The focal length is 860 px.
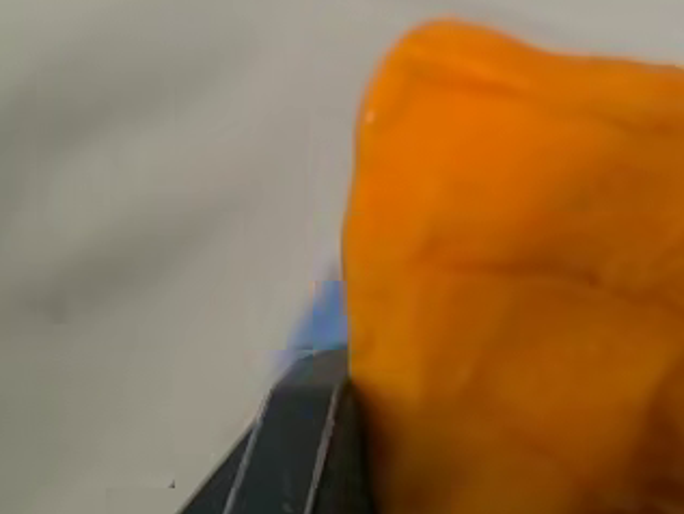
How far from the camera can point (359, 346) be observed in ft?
0.258

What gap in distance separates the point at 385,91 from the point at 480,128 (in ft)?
0.038

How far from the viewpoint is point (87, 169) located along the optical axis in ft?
1.199

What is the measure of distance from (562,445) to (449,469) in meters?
0.010

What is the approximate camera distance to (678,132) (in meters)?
0.075

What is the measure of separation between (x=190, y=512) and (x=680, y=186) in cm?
5.0

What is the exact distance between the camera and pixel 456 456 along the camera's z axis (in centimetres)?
7.5

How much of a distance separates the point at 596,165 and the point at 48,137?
0.355 m

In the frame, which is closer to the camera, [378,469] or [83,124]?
[378,469]

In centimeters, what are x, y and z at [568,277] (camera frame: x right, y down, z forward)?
(2.0, 0.2, 7.3)

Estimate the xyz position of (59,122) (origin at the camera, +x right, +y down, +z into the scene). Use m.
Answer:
(-0.124, -0.059, 0.398)

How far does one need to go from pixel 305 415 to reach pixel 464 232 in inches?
0.83

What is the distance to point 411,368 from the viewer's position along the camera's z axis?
0.248ft

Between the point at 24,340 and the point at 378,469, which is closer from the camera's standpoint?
the point at 378,469

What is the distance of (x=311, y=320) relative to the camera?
0.824 feet

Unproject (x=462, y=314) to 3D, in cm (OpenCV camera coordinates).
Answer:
(1.1, 0.5, 7.4)

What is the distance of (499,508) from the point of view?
0.247 feet

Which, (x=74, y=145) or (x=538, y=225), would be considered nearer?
(x=538, y=225)

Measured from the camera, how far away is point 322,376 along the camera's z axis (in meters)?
0.079

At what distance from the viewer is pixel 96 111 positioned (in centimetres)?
39.2
